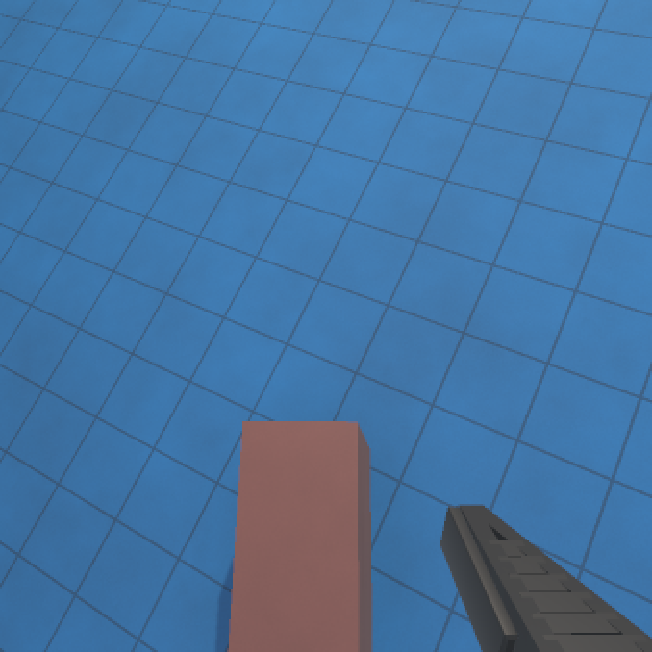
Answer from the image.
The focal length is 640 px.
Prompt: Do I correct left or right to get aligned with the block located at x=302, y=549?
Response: right

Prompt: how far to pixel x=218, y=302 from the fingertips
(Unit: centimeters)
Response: approx. 21.6 cm

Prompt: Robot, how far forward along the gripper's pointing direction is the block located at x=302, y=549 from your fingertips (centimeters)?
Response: approx. 7.7 cm

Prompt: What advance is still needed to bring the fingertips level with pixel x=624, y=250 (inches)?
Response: approx. 6.9 in

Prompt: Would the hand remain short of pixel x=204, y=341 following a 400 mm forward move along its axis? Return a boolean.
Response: false

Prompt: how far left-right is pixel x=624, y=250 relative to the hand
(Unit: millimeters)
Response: right: 184 mm

